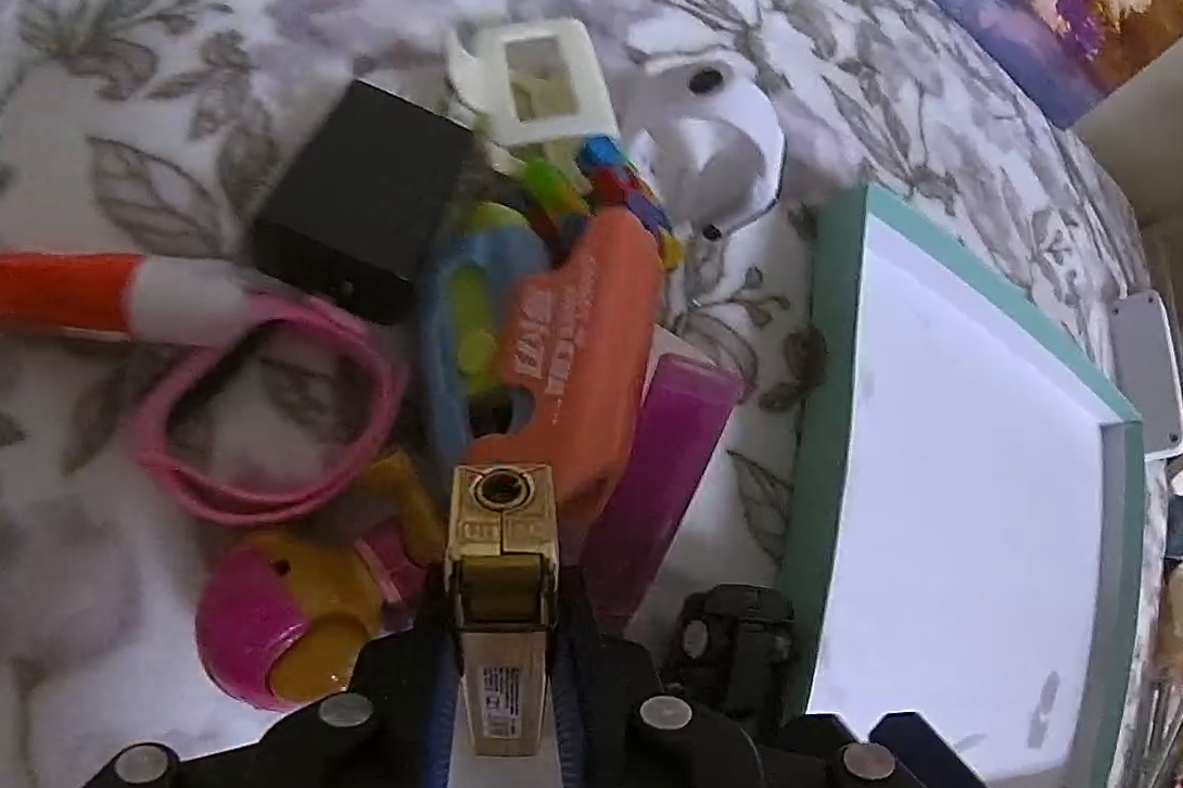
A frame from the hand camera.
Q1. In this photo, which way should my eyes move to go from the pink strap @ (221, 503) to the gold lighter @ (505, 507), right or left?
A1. right

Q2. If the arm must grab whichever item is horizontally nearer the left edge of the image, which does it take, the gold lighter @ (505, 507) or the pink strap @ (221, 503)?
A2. the pink strap

